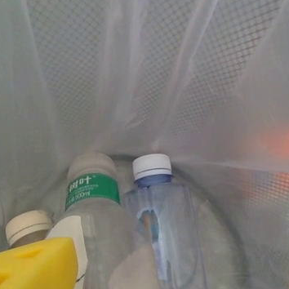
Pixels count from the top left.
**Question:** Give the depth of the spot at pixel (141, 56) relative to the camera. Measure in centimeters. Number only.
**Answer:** 16.5

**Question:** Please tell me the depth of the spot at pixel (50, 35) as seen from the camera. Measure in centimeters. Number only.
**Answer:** 14.6

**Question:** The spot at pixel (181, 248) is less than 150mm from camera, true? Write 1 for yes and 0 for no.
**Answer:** 0

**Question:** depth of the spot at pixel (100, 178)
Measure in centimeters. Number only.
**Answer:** 25.1

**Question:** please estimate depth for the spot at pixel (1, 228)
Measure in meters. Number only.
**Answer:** 0.271

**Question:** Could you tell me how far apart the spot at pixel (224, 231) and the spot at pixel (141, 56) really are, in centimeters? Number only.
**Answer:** 18.2

